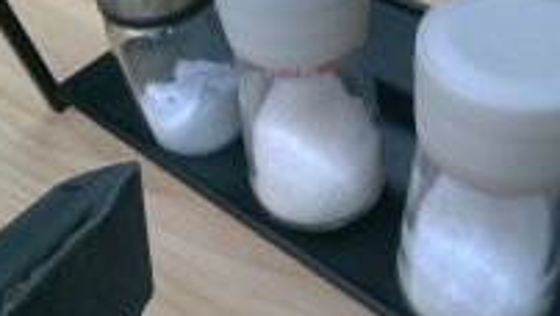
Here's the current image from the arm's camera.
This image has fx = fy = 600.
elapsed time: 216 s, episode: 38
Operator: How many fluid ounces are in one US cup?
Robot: 8 fluid ounces
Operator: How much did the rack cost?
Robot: The photo can't tell me what the rack cost.
Operator: How far off is the white-capped jar near (303,67) from whoever took this picture, in metres? Digits only.
Robot: 0.207
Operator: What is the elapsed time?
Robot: The elapsed time is 216 s.
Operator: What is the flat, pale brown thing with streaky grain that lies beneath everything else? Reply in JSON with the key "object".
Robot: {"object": "wood-look surface"}
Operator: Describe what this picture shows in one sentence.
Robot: Three clear containers of white contents stand in a row on a black rack over a light wood-look surface, with a dark object at the lower left.
